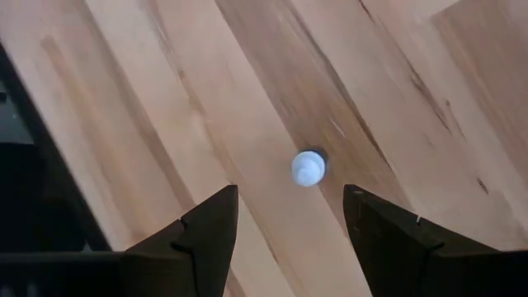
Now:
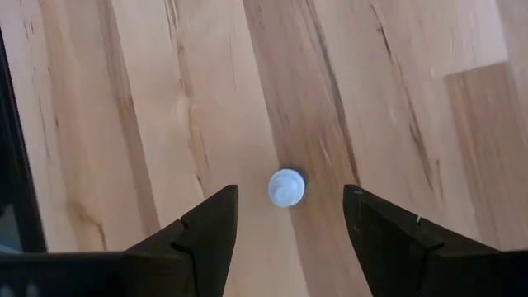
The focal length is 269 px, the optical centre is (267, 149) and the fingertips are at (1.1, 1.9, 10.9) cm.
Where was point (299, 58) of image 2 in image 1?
[288, 48]
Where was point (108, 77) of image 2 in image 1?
[131, 120]
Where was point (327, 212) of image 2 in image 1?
[354, 179]
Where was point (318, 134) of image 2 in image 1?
[324, 111]
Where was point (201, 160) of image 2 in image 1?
[228, 165]
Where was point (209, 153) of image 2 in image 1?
[233, 156]
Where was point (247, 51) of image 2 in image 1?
[238, 56]
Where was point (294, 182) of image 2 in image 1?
[312, 162]
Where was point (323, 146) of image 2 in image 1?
[332, 121]
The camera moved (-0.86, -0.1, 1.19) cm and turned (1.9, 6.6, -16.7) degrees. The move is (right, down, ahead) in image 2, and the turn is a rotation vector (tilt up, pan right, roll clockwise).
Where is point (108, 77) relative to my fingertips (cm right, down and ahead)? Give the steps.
In image 1: (131, 120)
Lens distortion: small
Corrected for the turn = (131, 120) rotated by (-1.9, -6.6, 16.7) degrees = (105, 83)
Shift in y = 83 − 77 = 6 px, too small to triangulate
Depth by eye ≈ 17.7 cm
Right of the camera ≈ -10.6 cm
Down from the camera ≈ -4.8 cm
Offset = (right, down, depth) − fingertips = (-10.6, -4.8, 17.7) − (1.1, 1.9, 10.9) = (-11.7, -6.7, 6.8) cm
Is that point where the fingertips would close? no
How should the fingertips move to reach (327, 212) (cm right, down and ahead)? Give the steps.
In image 1: (354, 179)
Lens distortion: small
Corrected for the turn = (354, 179) rotated by (-1.9, -6.6, 16.7) degrees = (309, 206)
Shift in x = 309 − 327 = -18 px
Pixels from centre = 309 − 267 = 42 px
Depth = (focal length × move right − pixels from centre × move ahead) ÷ shift = (269 × (-0.86) − 42 × 1.19) ÷ (-18) = (-231.34 − 49.98) ÷ (-18) = -281.32 ÷ (-18) = 15.6 cm
Right of the camera = (x − centre x) × depth ÷ focal length = (327 − 267) × 15.6 ÷ 269 = 3.5 cm
Down from the camera = (y − centre y) × depth ÷ focal length = (212 − 149) × 15.6 ÷ 269 = 3.7 cm
Offset = (right, down, depth) − fingertips = (3.5, 3.7, 15.6) − (1.1, 1.9, 10.9) = (2.4, 1.8, 4.7) cm
Is that point where the fingertips would close? no
